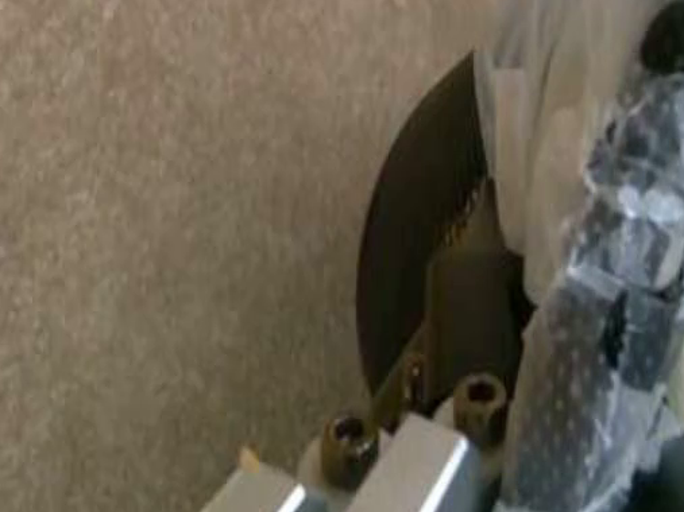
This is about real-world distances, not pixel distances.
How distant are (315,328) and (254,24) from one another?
13.3cm

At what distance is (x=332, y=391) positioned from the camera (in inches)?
13.96

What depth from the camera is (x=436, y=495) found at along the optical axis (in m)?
0.088

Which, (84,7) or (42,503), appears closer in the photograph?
(42,503)

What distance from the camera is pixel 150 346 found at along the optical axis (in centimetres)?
34.1

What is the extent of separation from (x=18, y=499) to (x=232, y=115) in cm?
17.0

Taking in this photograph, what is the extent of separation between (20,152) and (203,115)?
85 millimetres

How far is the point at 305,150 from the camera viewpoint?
1.229 feet

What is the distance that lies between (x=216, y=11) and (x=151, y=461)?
0.183m

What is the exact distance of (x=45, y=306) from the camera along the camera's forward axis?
0.335m

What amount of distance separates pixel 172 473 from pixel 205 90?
150 millimetres

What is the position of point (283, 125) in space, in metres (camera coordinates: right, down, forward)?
(-0.031, -0.054, 0.374)

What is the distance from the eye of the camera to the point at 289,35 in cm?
38.4

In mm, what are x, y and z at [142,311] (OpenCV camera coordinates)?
(-96, 21, 343)

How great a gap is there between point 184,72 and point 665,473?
1.050 feet

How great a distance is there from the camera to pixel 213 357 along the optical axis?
13.61 inches

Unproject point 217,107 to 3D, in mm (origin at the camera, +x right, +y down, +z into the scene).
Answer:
(-65, -61, 368)

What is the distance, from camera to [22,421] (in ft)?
1.064

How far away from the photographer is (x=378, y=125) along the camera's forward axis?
388mm
